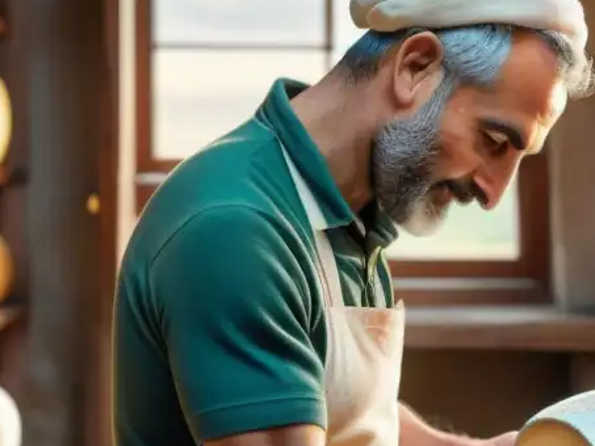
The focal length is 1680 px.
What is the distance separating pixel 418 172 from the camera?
6.67ft

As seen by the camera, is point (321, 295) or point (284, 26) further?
point (284, 26)

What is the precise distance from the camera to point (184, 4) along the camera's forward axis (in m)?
4.21

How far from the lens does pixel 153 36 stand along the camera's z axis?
419cm

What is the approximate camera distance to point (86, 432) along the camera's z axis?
13.4 ft

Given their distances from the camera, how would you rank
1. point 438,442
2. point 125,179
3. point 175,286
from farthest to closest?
1. point 125,179
2. point 438,442
3. point 175,286

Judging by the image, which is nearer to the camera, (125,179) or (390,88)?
(390,88)

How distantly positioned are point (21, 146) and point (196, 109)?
45 centimetres

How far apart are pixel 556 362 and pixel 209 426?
2.44 meters

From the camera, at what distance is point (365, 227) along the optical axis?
2167 millimetres

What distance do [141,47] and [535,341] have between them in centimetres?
123

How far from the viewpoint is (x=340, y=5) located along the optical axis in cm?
416

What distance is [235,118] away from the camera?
4.18m

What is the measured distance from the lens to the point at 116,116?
3.79 metres

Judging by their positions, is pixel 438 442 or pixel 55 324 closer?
pixel 438 442

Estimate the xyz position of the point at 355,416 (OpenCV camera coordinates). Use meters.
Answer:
(0.07, 0.24, 2.07)

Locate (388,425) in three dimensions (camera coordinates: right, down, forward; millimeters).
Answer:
(117, 262, 2155)

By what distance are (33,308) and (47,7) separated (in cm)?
73

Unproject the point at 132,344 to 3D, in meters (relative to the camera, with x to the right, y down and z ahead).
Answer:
(-0.19, 0.14, 1.94)

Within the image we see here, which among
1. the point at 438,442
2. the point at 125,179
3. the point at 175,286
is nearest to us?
the point at 175,286

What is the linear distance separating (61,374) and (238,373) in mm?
2392

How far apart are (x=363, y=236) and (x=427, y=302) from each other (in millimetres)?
1971

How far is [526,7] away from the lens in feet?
6.56
